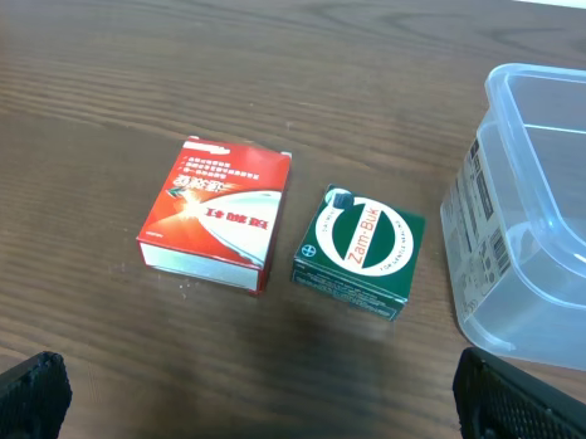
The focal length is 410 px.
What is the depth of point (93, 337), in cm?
21.6
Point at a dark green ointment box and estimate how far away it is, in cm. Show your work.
Location: (359, 247)
Edges: (308, 229), (414, 272)
Apparent size = √((414 − 308)² + (272 − 229)²) = 114 px
Real size ≈ 6.1 cm
Distance from the camera = focal length × real size ÷ apparent size = 410 × 6.1 ÷ 114 = 21.9 cm
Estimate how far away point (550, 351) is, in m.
0.21
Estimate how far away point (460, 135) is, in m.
0.33
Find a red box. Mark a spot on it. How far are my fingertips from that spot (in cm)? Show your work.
Where the fingertips would meet: at (248, 372), depth ≈ 9.5 cm
Red box: at (205, 239), depth ≈ 22.2 cm
Forward = object depth − fingertip depth = 22.2 − 9.5 = 12.7 cm
Right of the fingertips ≈ -2.4 cm
Down from the fingertips ≈ -2.7 cm
Straight-line distance = √(forward² + right² + down²) = √(12.7² + (-2.4)² + (-2.7)²) = 13.2 cm
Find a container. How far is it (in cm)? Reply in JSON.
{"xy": [546, 205], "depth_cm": 15.3}
